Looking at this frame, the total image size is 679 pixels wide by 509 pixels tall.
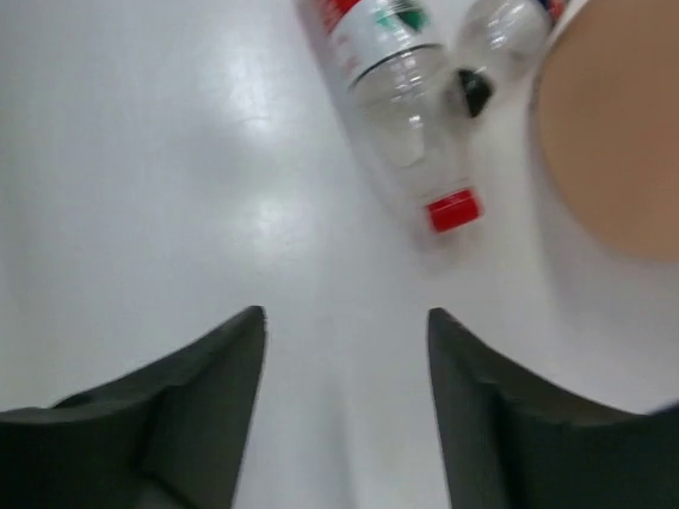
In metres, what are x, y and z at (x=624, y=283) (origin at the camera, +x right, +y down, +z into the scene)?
(0.213, 0.022, 0.338)

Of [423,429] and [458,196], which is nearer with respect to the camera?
[458,196]

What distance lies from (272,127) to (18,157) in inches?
5.74

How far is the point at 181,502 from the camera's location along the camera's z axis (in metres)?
0.09

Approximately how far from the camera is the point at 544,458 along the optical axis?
0.05 metres

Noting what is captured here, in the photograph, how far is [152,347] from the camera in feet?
0.90

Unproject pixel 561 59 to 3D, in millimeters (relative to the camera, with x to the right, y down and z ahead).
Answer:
(151, -133, 310)

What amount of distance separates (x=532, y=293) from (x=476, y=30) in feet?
0.60

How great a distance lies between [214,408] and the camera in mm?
101

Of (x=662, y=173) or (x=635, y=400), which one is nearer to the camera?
(x=662, y=173)

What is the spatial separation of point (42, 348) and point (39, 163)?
0.10m

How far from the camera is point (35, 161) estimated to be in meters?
0.28

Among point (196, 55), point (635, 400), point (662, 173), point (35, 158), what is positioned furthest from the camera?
point (635, 400)

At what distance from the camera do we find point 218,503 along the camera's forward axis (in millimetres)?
105

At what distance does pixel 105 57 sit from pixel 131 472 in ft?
0.96

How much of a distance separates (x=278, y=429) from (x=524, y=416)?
239 mm

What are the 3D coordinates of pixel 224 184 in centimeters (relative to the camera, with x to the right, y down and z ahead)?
(-7.1, -4.3, 29.4)

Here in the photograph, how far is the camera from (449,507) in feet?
0.96

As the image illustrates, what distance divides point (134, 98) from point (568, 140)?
276 millimetres

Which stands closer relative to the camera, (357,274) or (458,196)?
(458,196)

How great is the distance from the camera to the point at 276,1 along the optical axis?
1.037ft

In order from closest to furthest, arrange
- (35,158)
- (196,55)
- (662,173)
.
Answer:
(662,173) < (35,158) < (196,55)

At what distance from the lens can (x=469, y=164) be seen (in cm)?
32.7
